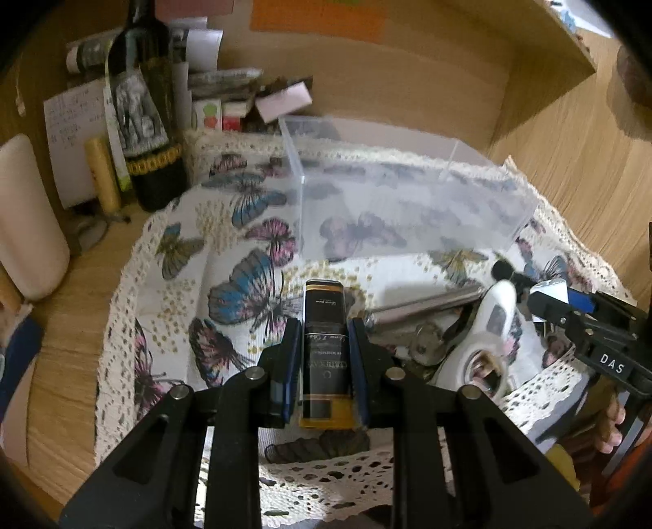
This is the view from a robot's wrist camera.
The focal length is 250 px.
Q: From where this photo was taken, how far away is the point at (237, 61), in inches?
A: 10.7 in
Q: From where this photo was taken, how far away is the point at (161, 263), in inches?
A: 6.6 in
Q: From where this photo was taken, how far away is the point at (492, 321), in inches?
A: 5.7 in
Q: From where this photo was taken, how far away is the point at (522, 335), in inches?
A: 6.3 in
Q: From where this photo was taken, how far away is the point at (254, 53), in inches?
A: 10.6 in
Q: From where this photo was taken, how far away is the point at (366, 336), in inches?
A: 3.9 in
